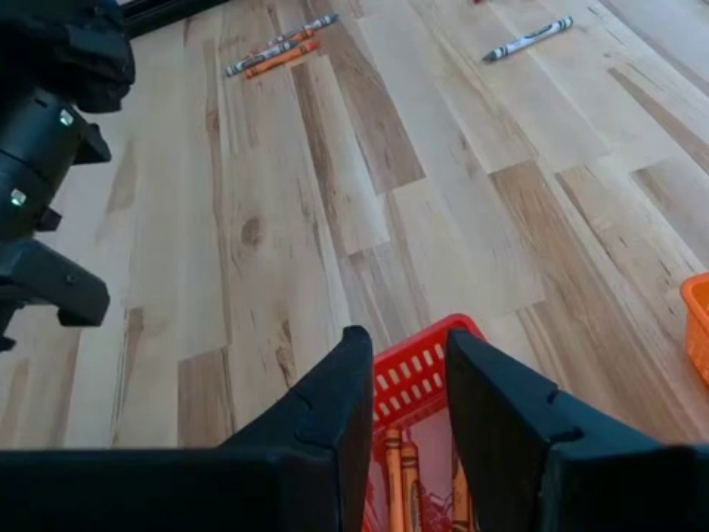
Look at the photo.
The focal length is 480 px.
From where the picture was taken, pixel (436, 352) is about 0.255 meters away.
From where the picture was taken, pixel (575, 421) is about 0.063 meters away.
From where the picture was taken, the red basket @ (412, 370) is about 0.257 meters away.
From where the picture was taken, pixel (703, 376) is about 0.246 meters away.
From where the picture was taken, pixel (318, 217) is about 0.395 meters away.
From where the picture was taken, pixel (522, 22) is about 0.466 meters away.
